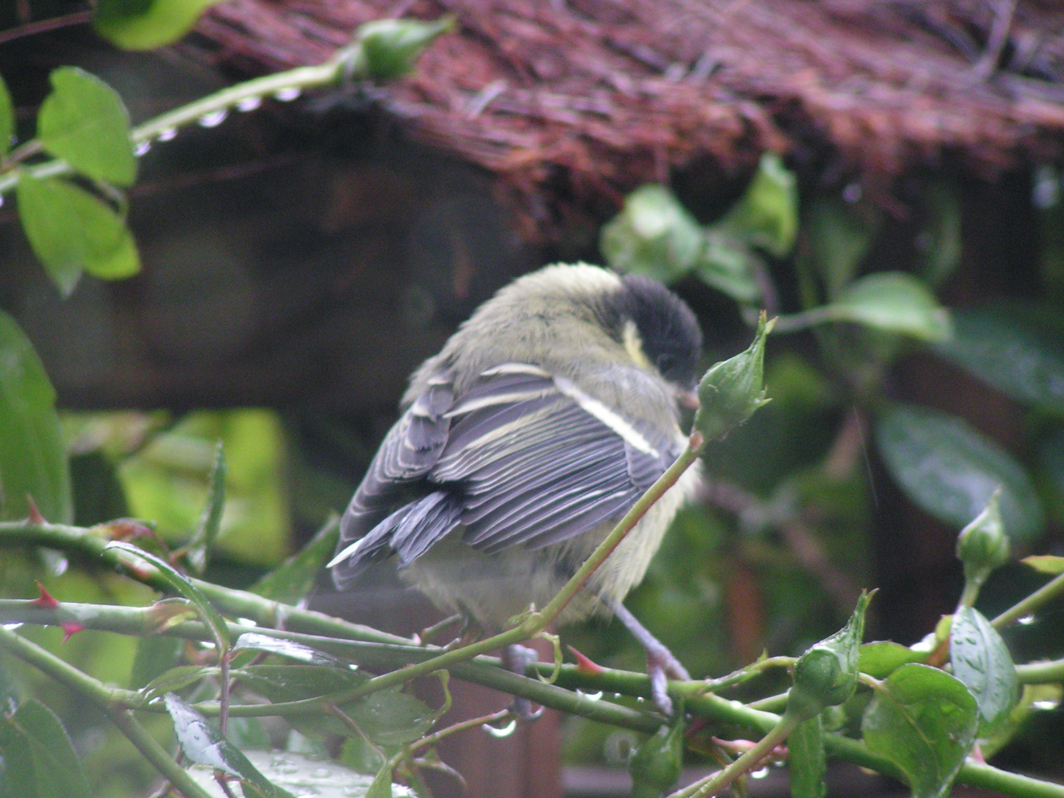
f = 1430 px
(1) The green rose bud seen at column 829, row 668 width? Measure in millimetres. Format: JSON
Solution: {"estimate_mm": 11}
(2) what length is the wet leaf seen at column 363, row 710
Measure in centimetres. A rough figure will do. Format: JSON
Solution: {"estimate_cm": 4}
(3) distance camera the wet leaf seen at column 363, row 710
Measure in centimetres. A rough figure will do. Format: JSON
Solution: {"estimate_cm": 28}
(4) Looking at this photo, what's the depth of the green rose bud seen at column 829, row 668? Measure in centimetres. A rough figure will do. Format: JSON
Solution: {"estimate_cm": 26}
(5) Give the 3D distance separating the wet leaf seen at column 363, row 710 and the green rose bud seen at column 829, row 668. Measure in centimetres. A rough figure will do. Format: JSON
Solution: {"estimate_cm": 9}
